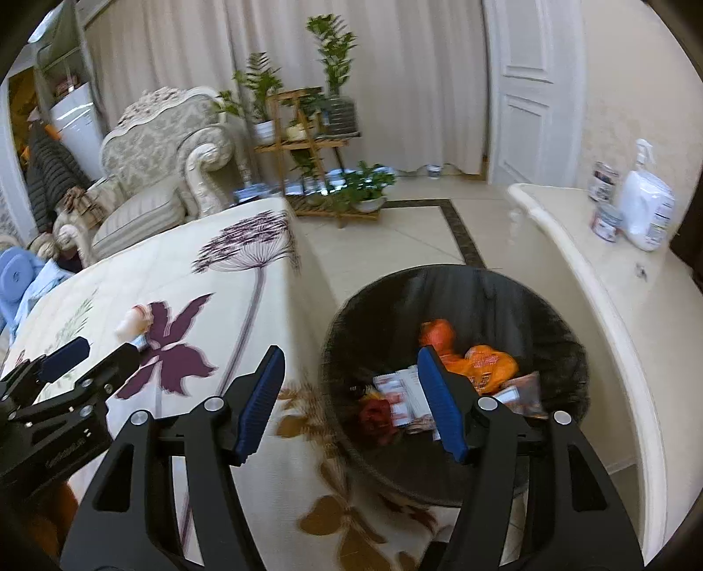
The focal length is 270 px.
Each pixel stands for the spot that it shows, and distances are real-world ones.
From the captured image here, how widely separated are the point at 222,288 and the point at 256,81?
1.416 metres

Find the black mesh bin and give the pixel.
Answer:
(567, 352)

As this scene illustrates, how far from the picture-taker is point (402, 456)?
0.661ft

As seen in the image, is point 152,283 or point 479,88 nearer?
point 152,283

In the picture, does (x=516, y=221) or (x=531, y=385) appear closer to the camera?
(x=531, y=385)

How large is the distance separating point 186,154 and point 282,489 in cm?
135.4

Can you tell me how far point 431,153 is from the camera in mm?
1695

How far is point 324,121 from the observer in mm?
1102

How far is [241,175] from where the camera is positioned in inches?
52.31

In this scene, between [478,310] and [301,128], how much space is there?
47.13 inches

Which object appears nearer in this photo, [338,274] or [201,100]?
[338,274]

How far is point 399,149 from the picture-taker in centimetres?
167.6

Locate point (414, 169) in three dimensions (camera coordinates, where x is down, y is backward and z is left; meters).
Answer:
(-0.817, -1.780, -0.446)

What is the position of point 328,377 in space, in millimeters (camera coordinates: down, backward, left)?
(80, -220, 20)

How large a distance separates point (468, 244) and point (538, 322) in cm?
103.1

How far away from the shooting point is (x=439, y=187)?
1.668m

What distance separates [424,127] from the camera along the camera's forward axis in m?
1.565

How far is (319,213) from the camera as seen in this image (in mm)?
1411
